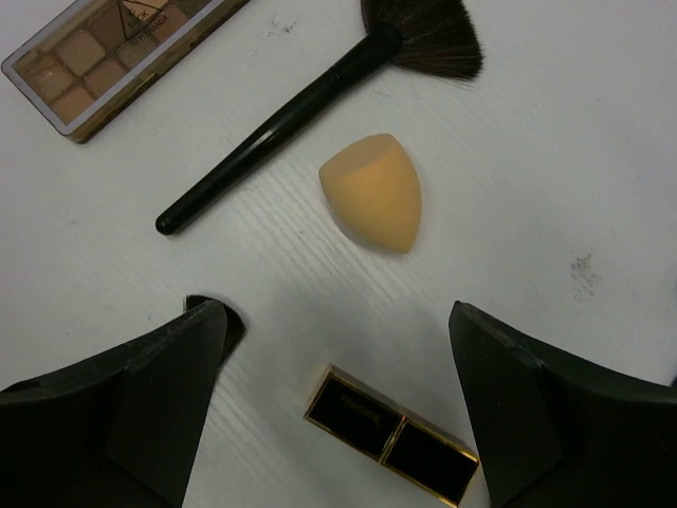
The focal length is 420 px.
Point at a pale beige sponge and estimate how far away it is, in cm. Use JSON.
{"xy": [370, 179], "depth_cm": 17.1}
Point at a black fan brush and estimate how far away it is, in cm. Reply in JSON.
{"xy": [424, 36], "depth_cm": 20.9}
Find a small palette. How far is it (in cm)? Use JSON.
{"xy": [104, 50], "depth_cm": 20.5}
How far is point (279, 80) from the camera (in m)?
0.210
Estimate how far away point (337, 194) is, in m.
0.175
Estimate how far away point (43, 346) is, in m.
0.193
